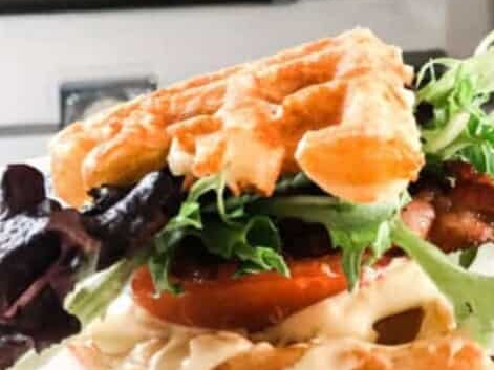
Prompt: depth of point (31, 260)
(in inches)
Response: The depth of point (31, 260) is 20.6 inches.

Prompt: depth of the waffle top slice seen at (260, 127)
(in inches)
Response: The depth of the waffle top slice seen at (260, 127) is 21.5 inches.

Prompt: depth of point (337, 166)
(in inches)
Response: The depth of point (337, 166) is 20.5 inches.

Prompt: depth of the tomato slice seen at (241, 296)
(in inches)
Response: The depth of the tomato slice seen at (241, 296) is 22.0 inches.

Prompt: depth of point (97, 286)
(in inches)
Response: The depth of point (97, 286) is 21.3 inches.

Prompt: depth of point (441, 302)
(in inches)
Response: The depth of point (441, 302) is 22.4 inches.

